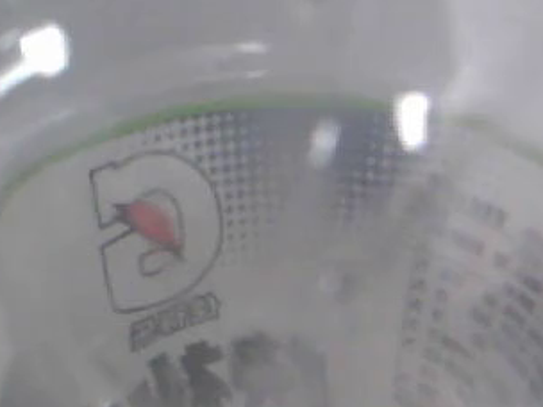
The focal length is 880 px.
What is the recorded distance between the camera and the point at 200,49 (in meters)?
0.309

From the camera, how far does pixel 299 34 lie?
31.7cm

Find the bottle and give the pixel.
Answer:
[306, 304]

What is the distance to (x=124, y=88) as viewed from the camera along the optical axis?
11.65 inches

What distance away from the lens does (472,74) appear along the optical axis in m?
0.316

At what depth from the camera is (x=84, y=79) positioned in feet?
0.972

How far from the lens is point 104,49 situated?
30.4cm
